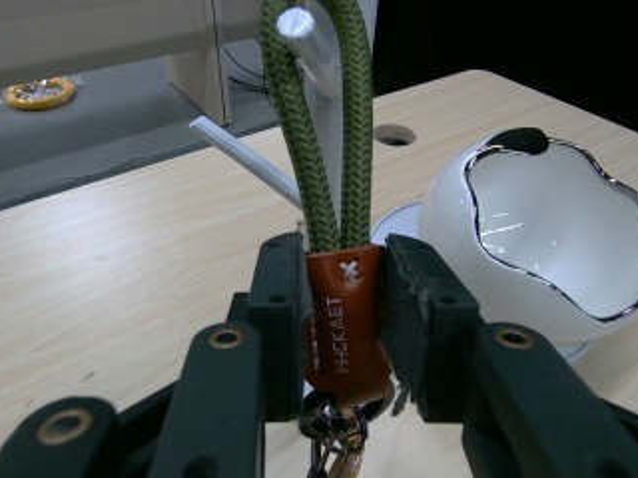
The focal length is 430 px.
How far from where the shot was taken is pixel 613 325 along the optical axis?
0.22 m

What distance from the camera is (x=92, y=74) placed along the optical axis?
6.610 ft

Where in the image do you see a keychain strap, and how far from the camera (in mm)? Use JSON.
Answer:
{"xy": [341, 321], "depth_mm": 96}

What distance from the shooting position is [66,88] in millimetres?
1806

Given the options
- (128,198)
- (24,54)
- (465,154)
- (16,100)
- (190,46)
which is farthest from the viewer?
(16,100)

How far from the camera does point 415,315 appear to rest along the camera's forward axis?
0.263 feet

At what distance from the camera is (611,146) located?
489 mm

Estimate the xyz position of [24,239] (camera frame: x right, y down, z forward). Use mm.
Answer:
(-236, 1, 338)

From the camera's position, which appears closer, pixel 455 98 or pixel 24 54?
pixel 455 98

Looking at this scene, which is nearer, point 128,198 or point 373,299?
point 373,299

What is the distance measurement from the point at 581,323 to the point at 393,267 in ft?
0.57

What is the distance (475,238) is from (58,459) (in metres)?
0.21

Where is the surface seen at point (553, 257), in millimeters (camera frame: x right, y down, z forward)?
(162, 13, 301)

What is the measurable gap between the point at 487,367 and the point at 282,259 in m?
0.04

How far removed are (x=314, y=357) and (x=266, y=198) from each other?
30.8 cm

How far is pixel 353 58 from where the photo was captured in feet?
0.32

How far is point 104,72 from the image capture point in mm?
2032

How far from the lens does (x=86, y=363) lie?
0.26 metres
